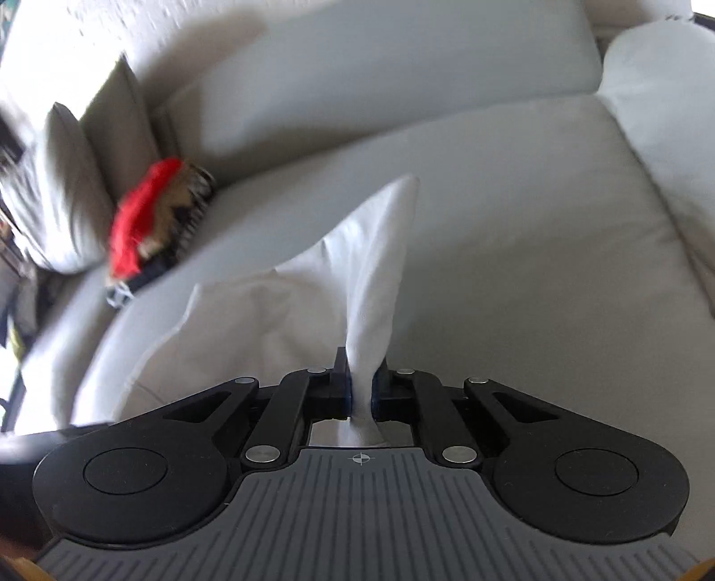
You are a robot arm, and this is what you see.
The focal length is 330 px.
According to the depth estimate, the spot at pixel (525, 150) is 0.27 meters from the camera.
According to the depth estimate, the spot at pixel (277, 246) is 0.38 meters from the camera.
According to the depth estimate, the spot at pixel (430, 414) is 0.07 meters from the camera.
